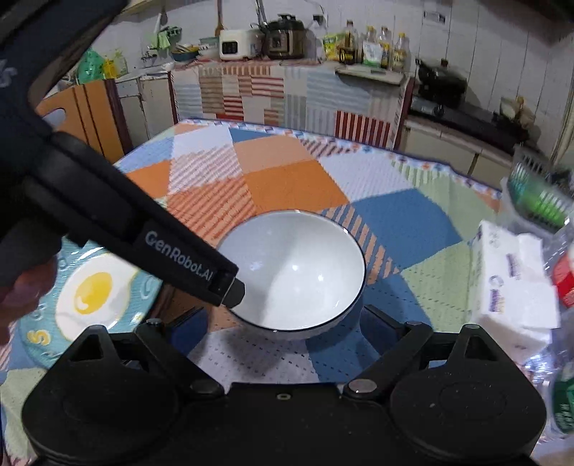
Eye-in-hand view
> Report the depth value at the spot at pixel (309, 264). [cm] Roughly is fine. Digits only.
25
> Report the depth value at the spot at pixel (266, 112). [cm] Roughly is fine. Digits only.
124
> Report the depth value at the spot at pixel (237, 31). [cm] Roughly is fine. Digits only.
112
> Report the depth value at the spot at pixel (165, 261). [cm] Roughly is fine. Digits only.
7
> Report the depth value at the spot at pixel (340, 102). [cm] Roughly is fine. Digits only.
104
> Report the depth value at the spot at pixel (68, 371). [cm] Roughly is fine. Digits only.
5
